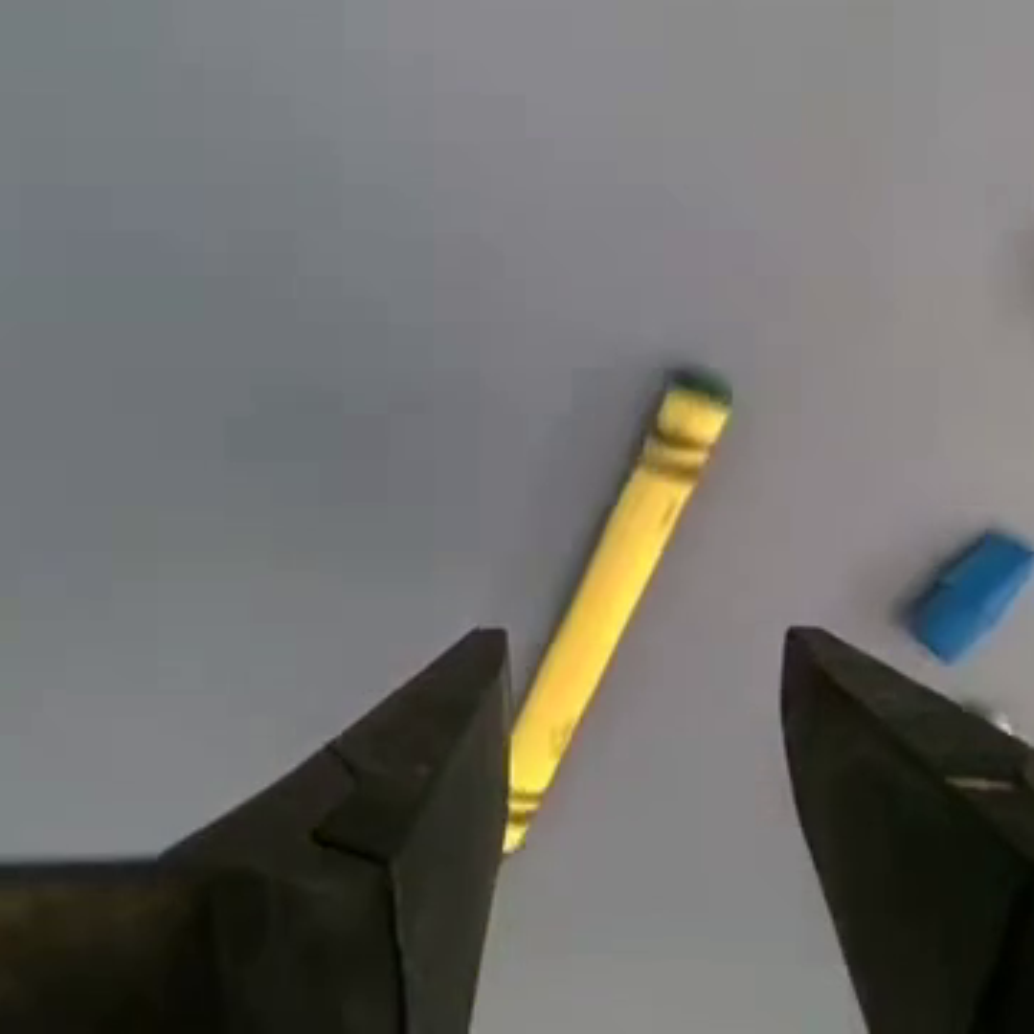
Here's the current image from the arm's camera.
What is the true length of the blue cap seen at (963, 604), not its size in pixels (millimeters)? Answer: 25 millimetres
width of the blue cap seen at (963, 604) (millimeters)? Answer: 12 millimetres
